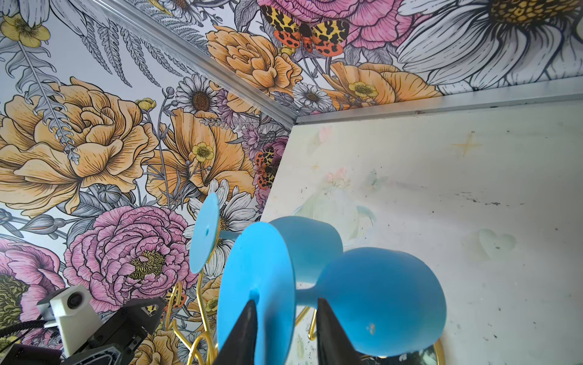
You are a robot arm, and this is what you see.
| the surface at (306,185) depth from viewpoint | 58.7 cm |
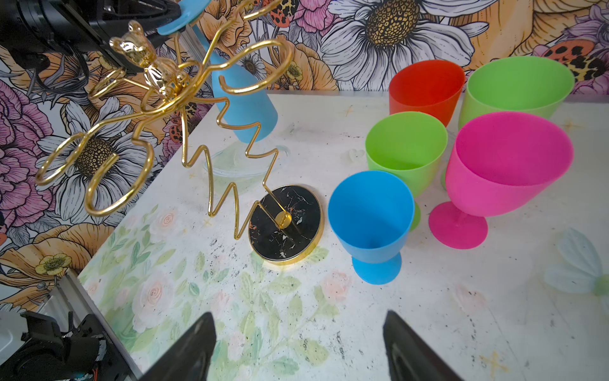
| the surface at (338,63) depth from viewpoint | 54.7 cm |
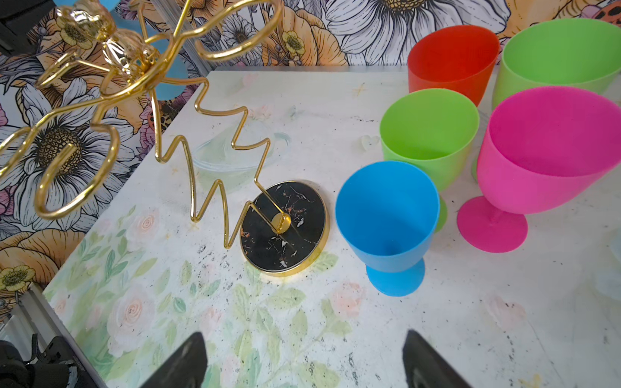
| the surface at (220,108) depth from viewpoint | 67.2 cm |
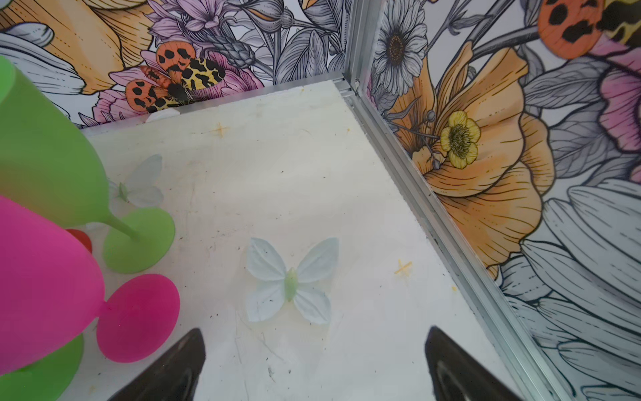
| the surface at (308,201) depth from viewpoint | 28.3 cm |
